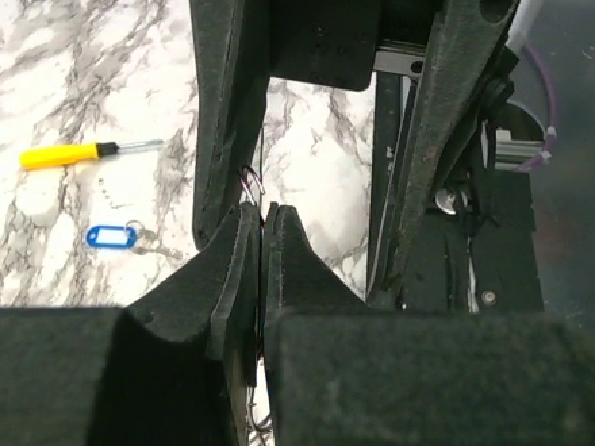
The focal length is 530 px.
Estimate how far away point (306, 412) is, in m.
0.030
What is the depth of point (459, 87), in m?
0.133
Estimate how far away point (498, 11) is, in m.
0.130
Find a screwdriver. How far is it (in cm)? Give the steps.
Pixel: (49, 157)
Opposite edges: (20, 161), (162, 141)
Apparent span = √((162 − 20)² + (161 − 141)²) = 143 px
Real span ≈ 14.4 cm
Distance from the camera = focal length × real span ÷ apparent span = 530 × 14.4 ÷ 143 = 53.4 cm
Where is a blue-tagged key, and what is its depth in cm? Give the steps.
Pixel: (118, 238)
Opposite edges: (85, 237), (137, 237)
Apparent span = 137 − 85 = 52 px
Real span ≈ 4.9 cm
Distance from the camera = focal length × real span ÷ apparent span = 530 × 4.9 ÷ 52 = 49.9 cm
